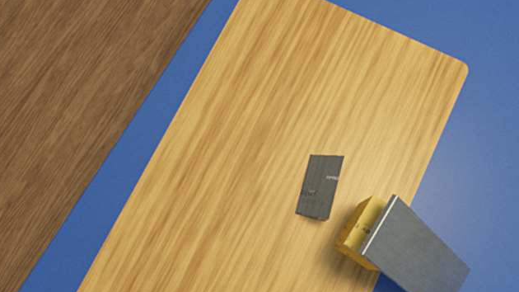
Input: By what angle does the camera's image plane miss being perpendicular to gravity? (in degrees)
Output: 14 degrees
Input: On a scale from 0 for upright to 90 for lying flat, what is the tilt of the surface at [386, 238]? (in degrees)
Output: 52 degrees
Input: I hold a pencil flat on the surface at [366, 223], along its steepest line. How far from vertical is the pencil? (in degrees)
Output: 90 degrees
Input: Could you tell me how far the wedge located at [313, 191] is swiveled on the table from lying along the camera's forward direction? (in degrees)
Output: 14 degrees
